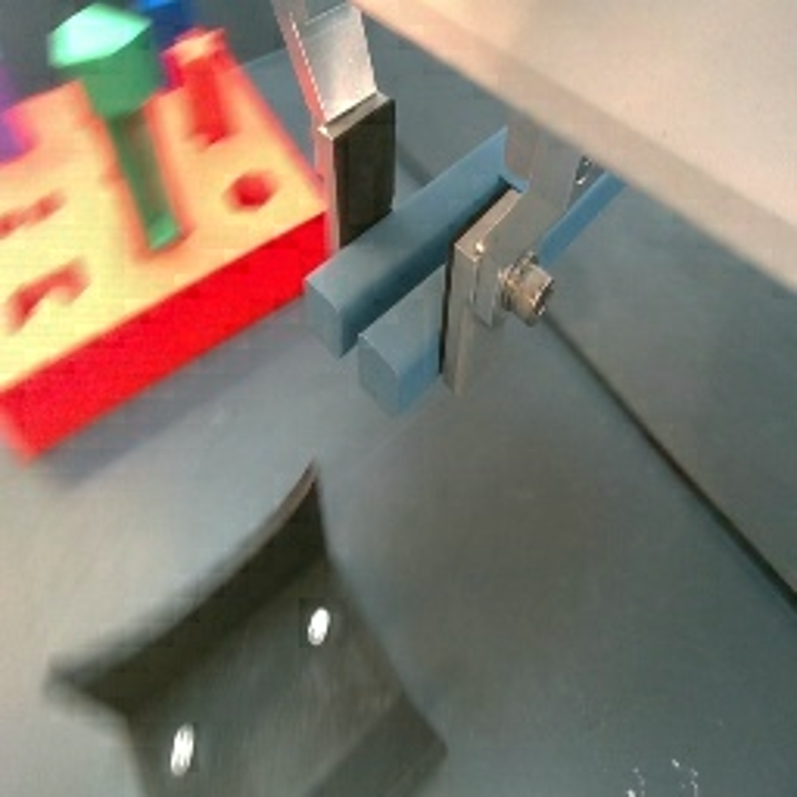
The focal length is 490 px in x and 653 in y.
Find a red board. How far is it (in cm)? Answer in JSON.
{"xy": [88, 315], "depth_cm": 29.8}
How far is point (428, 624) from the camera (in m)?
0.269
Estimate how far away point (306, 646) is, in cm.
25.5
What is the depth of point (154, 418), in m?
0.325
